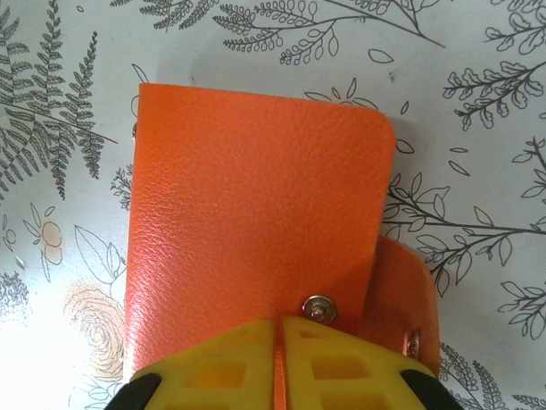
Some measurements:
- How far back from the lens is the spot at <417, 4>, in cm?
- about 8.3 centimetres
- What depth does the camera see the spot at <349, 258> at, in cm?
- about 8.2 centimetres
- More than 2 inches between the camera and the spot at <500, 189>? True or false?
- true
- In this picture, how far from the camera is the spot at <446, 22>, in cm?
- about 8.1 centimetres
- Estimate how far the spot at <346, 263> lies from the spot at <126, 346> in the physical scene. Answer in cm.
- about 7.7 centimetres
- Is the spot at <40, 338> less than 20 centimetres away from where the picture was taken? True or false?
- true
